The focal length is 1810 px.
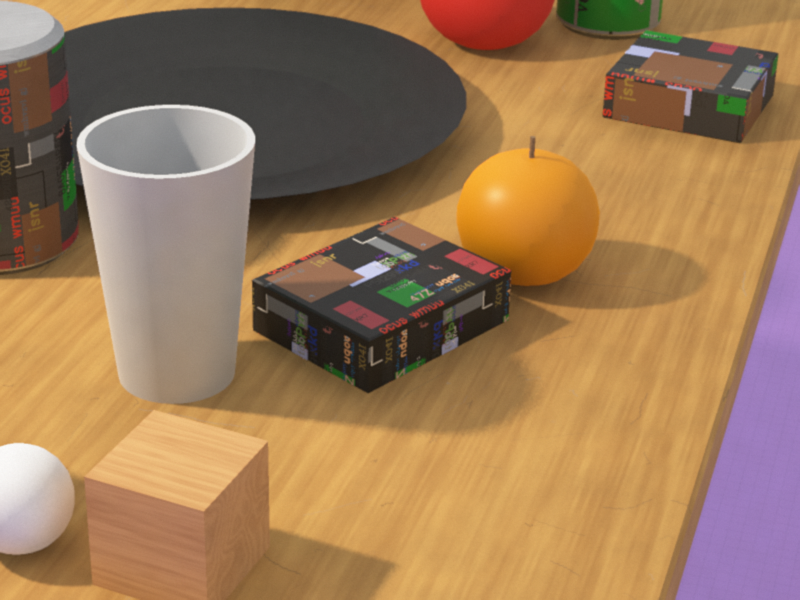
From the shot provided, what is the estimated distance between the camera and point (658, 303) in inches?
32.66

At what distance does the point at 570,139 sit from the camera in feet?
3.238

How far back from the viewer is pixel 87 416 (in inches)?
29.02

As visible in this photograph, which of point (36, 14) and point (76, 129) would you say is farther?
point (76, 129)

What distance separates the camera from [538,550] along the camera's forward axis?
0.666 meters

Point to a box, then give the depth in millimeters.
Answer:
[690, 86], 985 millimeters

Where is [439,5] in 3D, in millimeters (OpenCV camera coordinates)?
(23, -174, 1067)

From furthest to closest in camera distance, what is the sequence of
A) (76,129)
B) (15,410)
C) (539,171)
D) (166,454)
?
(76,129) → (539,171) → (15,410) → (166,454)

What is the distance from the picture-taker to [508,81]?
1.057 meters

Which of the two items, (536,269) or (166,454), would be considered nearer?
(166,454)

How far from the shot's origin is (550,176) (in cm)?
81.1

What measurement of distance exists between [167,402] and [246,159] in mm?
111

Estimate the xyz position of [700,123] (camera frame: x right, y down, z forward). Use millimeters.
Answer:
(165, -97, 991)

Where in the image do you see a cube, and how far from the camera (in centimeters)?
[178, 510], 60.8 centimeters

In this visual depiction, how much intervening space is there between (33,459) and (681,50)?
1.723 ft

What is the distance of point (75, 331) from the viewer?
0.796 metres

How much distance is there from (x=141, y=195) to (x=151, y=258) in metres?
0.029

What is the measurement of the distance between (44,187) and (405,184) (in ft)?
0.646

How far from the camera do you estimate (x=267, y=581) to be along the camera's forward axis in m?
0.646
